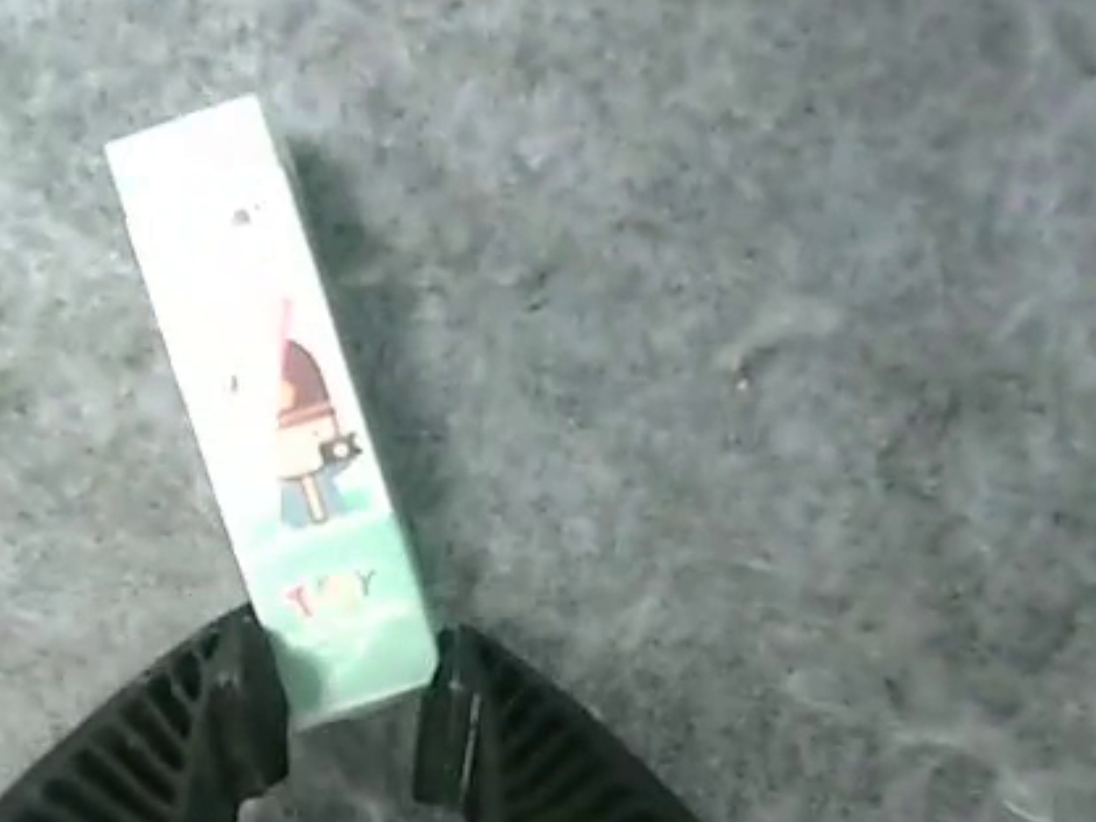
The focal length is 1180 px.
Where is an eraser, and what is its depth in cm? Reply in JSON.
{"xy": [206, 182], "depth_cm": 11.0}
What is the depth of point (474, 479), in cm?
12.8
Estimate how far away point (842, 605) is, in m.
0.130
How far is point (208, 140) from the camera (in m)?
0.110
